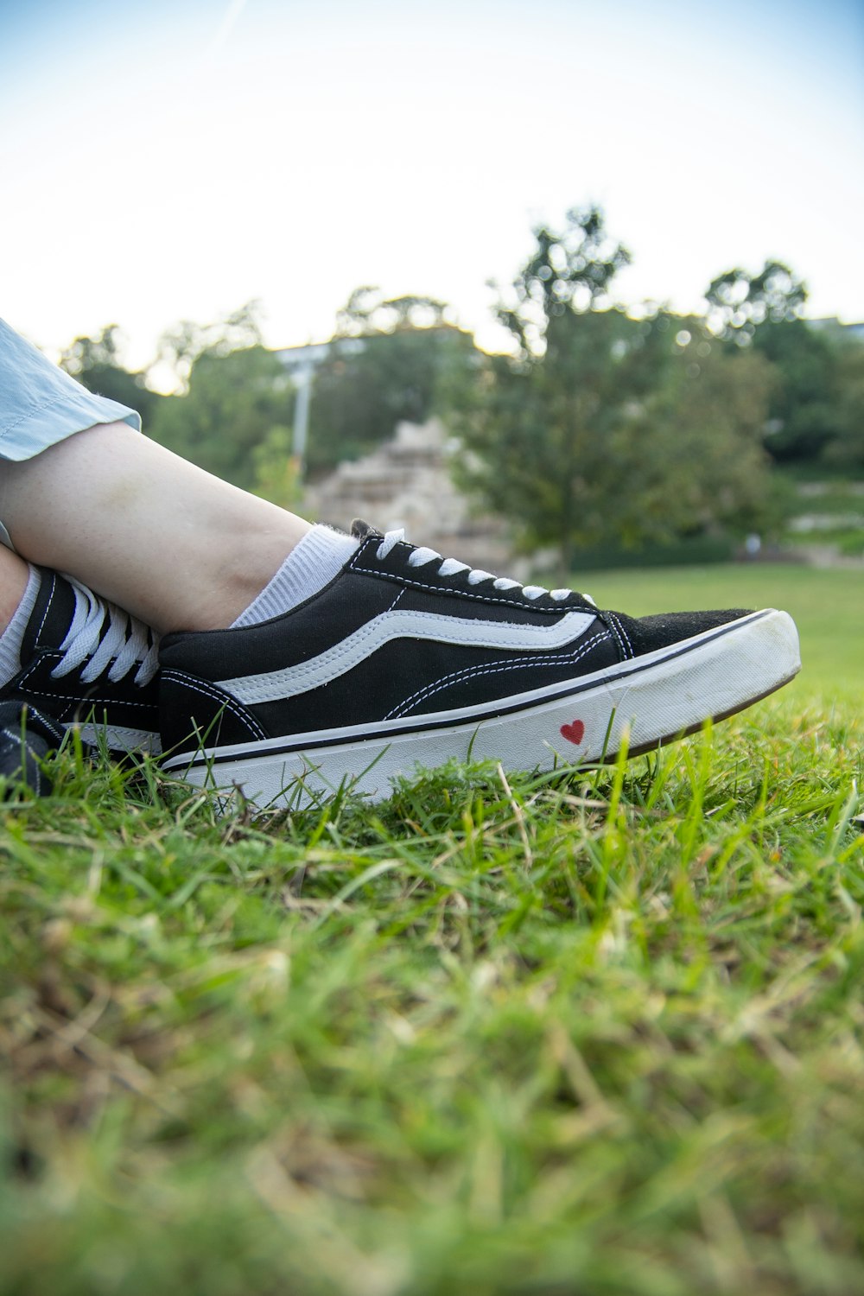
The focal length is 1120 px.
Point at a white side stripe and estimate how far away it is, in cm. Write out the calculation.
Location: (402, 630)
Opposite edges: (218, 682), (591, 614)
Size in the image = sqrt((591 - 218)^2 + (682 - 614)^2) = 379 px
Actual size: about 16.1 cm
Depth = focal length * actual size / size in the image = 1120 * 16.1 / 379 = 47.6 cm
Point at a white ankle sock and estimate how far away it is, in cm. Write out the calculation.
Location: (301, 574)
Opposite edges: (232, 629), (350, 536)
Size in the image = sqrt((350 - 232)^2 + (629 - 536)^2) = 150 px
Actual size: about 6.4 cm
Depth = focal length * actual size / size in the image = 1120 * 6.4 / 150 = 47.8 cm
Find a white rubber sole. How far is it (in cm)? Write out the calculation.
Location: (522, 718)
Opposite edges: (170, 770), (797, 661)
Size in the image = sqrt((797 - 170)^2 + (770 - 661)^2) = 636 px
Actual size: about 26.8 cm
Depth = focal length * actual size / size in the image = 1120 * 26.8 / 636 = 47.2 cm
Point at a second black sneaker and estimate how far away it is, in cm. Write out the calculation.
Location: (451, 679)
Opposite edges: (161, 700), (793, 653)
Size in the image = sqrt((793 - 161)^2 + (700 - 653)^2) = 634 px
Actual size: about 26.7 cm
Depth = focal length * actual size / size in the image = 1120 * 26.7 / 634 = 47.2 cm
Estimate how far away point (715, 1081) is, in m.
0.264
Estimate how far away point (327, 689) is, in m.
0.470
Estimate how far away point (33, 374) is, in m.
0.468
